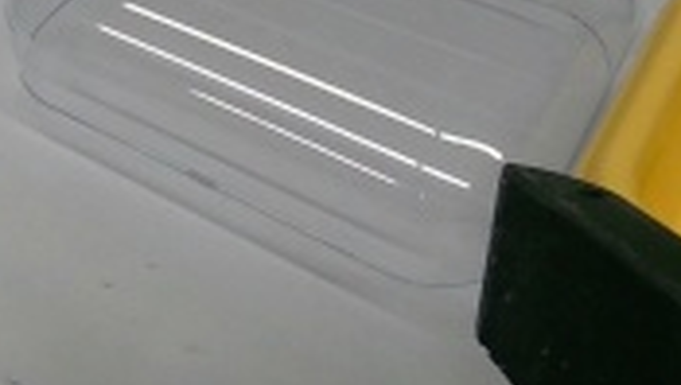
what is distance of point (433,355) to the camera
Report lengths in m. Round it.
0.17 m
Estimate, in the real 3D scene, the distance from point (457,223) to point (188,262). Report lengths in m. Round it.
0.06 m
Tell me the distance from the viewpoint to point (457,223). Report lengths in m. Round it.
0.19 m
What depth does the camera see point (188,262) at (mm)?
174 mm
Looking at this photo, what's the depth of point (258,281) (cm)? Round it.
17 cm
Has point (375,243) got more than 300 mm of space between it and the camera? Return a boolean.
False
